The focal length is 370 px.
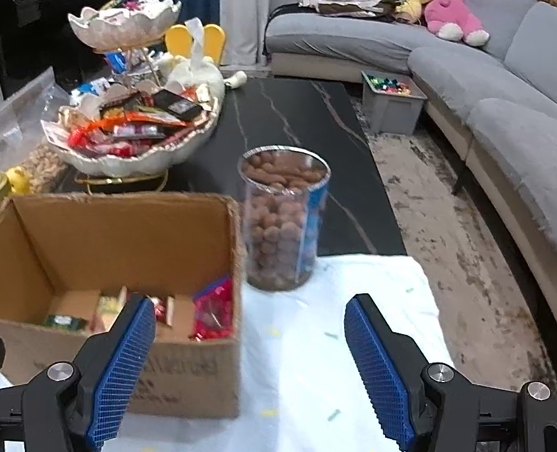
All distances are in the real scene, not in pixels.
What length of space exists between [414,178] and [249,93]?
2.631ft

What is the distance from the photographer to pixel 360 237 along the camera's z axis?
520mm

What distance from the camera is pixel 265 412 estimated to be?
316mm

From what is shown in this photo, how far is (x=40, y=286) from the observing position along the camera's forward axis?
1.142 feet

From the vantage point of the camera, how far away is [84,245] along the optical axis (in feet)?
1.107

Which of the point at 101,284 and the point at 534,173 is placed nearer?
the point at 101,284

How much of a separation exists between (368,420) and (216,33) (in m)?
1.249

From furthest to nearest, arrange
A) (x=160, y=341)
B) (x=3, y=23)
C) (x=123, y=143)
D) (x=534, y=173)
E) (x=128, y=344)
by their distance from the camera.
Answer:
(x=3, y=23)
(x=534, y=173)
(x=123, y=143)
(x=160, y=341)
(x=128, y=344)

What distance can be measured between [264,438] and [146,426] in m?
0.109

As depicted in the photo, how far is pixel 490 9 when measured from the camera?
1688 millimetres

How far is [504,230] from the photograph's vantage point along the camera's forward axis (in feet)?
3.781

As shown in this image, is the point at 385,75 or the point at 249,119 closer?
the point at 249,119

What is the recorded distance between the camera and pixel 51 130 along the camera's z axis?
0.473m

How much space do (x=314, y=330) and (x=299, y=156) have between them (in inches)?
7.81

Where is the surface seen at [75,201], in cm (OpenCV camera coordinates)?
(-18.9, -2.1, 30.3)

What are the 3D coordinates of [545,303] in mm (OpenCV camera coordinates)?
(803, 245, 866)

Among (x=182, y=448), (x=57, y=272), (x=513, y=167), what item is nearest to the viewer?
(x=182, y=448)

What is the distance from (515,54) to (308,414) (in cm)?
200.0

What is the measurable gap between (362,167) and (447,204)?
0.774 m

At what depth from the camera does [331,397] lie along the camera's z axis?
331 mm

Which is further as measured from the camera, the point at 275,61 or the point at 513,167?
the point at 275,61

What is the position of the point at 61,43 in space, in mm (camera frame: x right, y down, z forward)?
(-1180, -992, 1562)

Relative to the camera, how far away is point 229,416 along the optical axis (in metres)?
0.301
